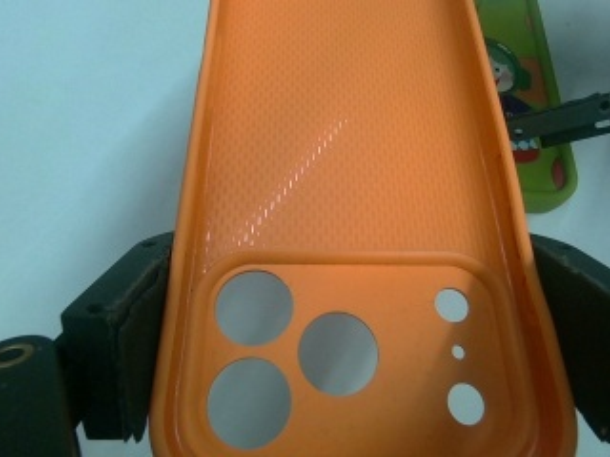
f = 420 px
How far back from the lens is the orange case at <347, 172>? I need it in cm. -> 10.2 cm
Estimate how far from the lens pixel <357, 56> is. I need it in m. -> 0.125 m
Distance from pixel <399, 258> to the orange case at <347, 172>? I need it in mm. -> 25 mm
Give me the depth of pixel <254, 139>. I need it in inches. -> 4.2 in
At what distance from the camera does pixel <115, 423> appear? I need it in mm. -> 70 mm
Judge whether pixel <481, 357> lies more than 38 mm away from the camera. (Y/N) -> Y
